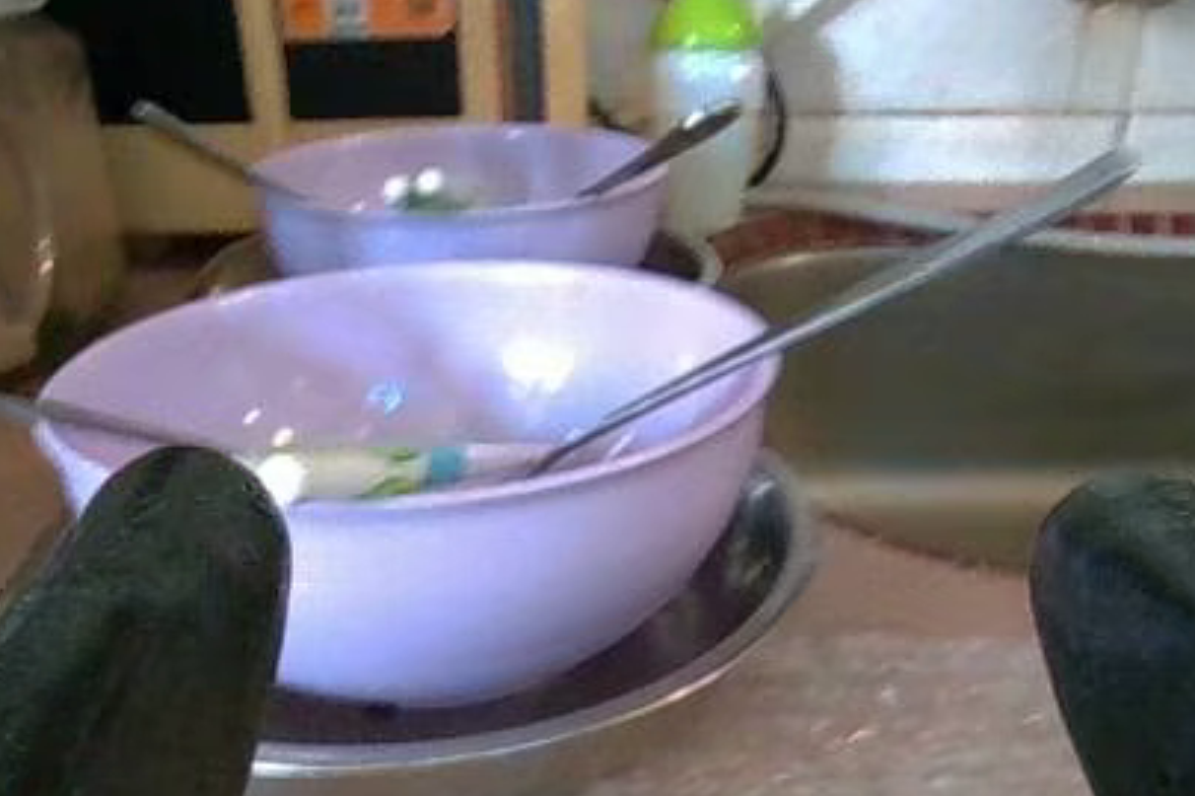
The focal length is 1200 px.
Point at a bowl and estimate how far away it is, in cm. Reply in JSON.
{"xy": [525, 170], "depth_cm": 46.9}
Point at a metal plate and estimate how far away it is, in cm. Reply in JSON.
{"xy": [332, 759], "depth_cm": 18.8}
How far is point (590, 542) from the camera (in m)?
0.20
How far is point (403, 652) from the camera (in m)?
0.21
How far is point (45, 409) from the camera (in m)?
0.22
